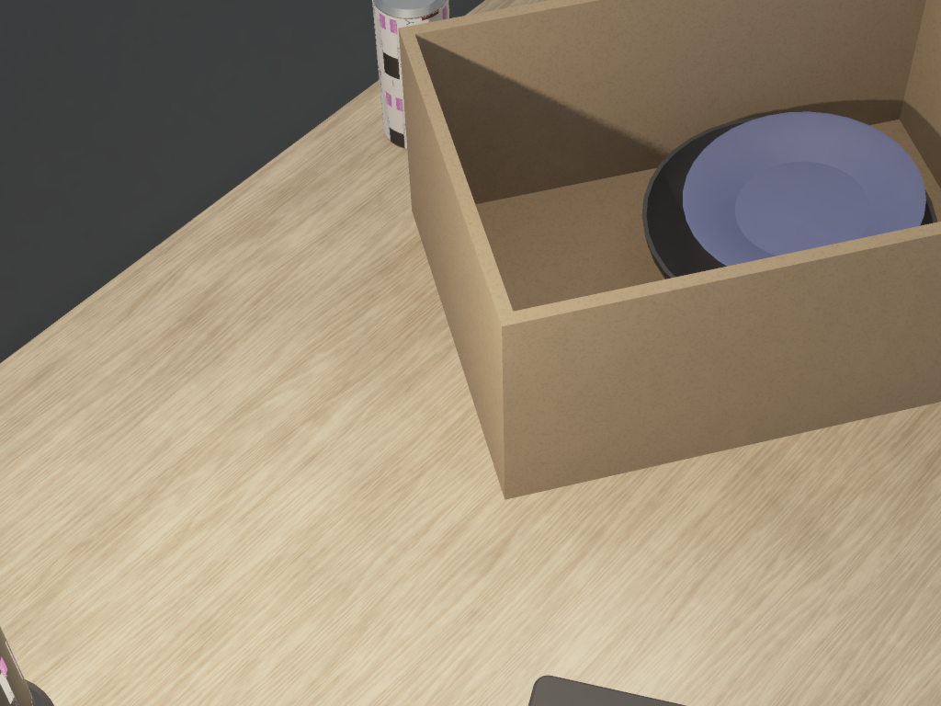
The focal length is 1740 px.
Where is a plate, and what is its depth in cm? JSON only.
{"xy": [799, 187], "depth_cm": 119.8}
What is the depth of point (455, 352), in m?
1.170
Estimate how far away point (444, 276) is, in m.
1.154
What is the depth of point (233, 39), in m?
2.450
